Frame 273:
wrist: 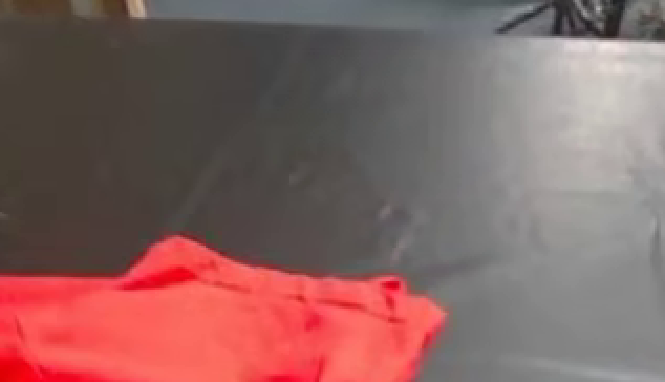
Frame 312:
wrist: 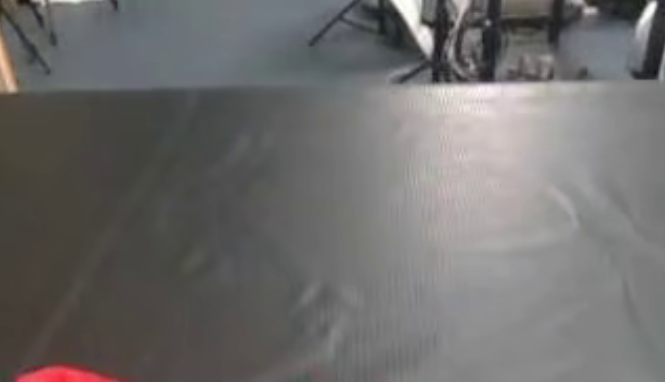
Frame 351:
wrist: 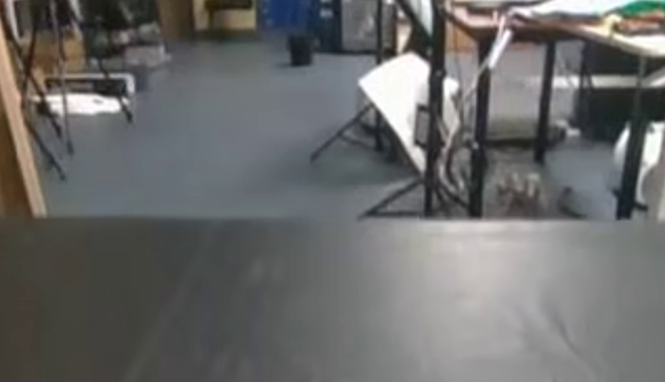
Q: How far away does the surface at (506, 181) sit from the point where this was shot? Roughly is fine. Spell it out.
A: two hundred ninety-eight centimetres
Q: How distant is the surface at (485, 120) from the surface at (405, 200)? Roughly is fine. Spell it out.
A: seventy-four centimetres
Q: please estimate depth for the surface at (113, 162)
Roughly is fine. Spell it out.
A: three hundred fifty-nine centimetres
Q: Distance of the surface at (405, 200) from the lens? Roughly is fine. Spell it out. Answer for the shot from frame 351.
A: two hundred ninety-one centimetres
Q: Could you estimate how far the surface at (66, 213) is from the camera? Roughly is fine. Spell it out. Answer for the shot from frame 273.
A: thirty-nine centimetres
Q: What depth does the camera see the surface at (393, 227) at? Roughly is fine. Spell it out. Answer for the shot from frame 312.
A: thirty-five centimetres
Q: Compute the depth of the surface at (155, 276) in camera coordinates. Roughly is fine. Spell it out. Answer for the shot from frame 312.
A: thirty-two centimetres
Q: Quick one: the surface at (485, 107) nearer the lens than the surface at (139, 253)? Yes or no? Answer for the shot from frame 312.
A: no
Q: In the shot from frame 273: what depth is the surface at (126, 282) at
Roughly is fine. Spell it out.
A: twenty-nine centimetres
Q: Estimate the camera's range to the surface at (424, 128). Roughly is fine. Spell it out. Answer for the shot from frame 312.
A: forty-five centimetres
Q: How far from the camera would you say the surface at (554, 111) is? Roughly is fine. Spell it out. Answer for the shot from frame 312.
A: forty-seven centimetres
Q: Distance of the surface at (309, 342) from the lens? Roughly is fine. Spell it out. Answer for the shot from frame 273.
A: twenty-seven centimetres
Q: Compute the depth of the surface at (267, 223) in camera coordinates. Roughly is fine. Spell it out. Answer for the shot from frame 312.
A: thirty-six centimetres
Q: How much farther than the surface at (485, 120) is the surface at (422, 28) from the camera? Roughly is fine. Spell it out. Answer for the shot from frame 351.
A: one hundred sixty-two centimetres
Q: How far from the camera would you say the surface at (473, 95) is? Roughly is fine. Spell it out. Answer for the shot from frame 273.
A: forty-nine centimetres
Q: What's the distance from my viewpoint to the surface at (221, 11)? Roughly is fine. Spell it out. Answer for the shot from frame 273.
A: three hundred eleven centimetres
